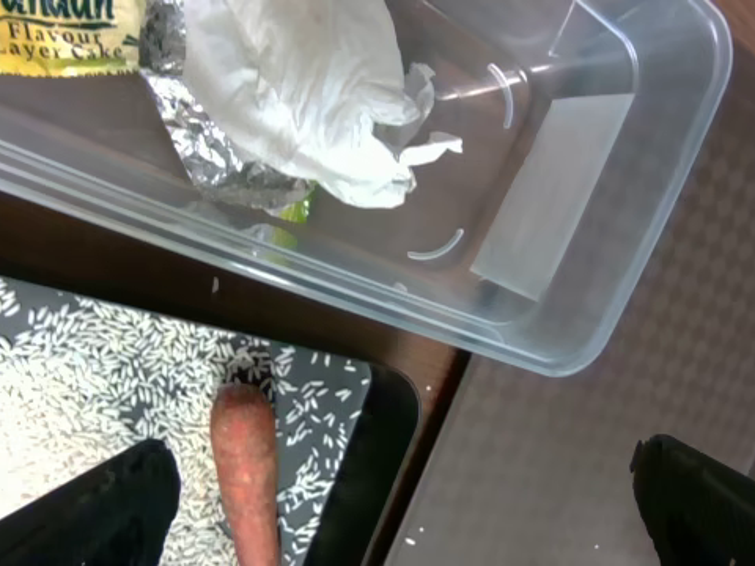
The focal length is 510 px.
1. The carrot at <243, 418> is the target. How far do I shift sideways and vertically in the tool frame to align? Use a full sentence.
To center the carrot at <243, 418> on the tool axis, the gripper moves 6.5 centimetres left and 7.1 centimetres down.
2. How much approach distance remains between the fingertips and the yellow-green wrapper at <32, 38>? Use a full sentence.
The along-axis distance from the fingertips to the yellow-green wrapper at <32, 38> works out to 11.8 centimetres.
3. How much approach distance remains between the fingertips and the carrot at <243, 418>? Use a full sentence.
The along-axis distance from the fingertips to the carrot at <243, 418> works out to 9.4 centimetres.
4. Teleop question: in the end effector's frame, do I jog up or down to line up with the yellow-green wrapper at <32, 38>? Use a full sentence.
To aim directly at the yellow-green wrapper at <32, 38>, the end effector must shift, in its own frame, up.
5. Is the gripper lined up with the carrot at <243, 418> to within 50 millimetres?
no
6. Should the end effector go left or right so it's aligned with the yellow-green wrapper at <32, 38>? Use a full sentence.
To reach the yellow-green wrapper at <32, 38>, the hand has to go left.
